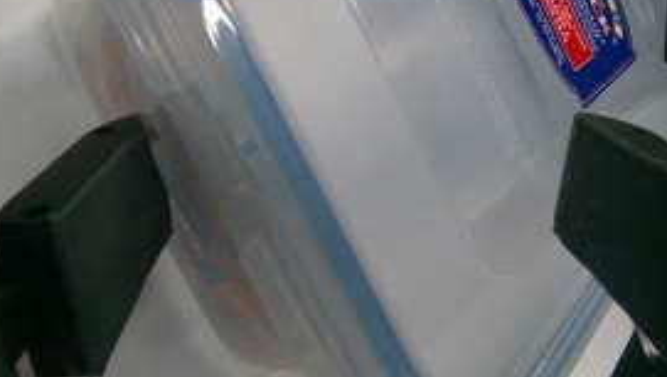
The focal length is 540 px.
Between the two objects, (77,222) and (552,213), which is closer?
(77,222)

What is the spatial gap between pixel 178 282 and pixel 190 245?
0.030 meters

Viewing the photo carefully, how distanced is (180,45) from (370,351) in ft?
0.170

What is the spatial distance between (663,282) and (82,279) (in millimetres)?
77

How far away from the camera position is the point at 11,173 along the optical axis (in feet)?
0.369

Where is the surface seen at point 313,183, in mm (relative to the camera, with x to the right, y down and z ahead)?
(-3, -1, 77)

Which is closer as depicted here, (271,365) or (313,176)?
(313,176)

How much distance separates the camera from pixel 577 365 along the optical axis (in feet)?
0.692

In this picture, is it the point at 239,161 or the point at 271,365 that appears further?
the point at 271,365

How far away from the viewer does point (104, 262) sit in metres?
0.072

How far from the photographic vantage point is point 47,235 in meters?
0.060

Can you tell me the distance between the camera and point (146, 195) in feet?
0.284

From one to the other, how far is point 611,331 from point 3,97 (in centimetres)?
23.9

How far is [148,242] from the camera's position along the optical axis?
8.9cm

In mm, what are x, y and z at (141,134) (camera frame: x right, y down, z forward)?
(-31, -9, 84)

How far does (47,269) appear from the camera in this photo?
0.062 m

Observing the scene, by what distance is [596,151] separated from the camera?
0.088 meters
